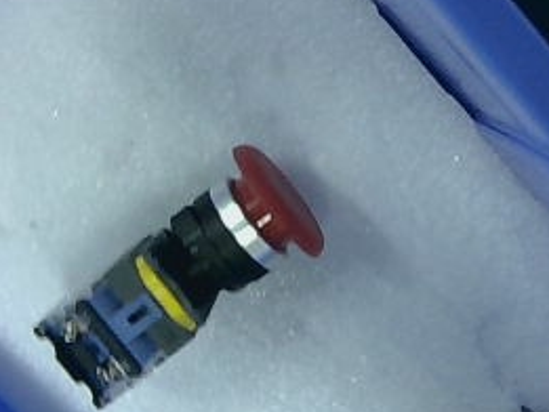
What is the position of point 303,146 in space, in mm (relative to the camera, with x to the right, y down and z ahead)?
(9, -17, 282)

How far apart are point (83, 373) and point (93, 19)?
0.100 meters

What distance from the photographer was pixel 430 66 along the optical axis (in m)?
0.261

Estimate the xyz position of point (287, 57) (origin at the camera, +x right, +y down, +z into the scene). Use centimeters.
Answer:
(0.4, -4.3, 27.9)

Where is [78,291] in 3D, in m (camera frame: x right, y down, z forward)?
(-0.058, 0.025, 0.294)

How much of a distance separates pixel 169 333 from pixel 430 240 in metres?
0.079

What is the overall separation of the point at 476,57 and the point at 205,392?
0.152m

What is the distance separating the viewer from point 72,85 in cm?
28.6

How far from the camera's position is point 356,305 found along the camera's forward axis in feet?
0.942

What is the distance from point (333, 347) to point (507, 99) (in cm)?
12.7

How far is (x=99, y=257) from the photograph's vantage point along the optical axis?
0.293 meters

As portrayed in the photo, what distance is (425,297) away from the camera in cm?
28.5

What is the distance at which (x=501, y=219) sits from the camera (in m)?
0.281

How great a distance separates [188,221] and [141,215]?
22 millimetres

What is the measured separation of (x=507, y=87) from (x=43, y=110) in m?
0.154

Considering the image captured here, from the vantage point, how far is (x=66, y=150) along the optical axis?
289mm

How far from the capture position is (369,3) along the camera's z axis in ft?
0.896

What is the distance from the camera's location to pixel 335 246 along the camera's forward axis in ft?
0.936
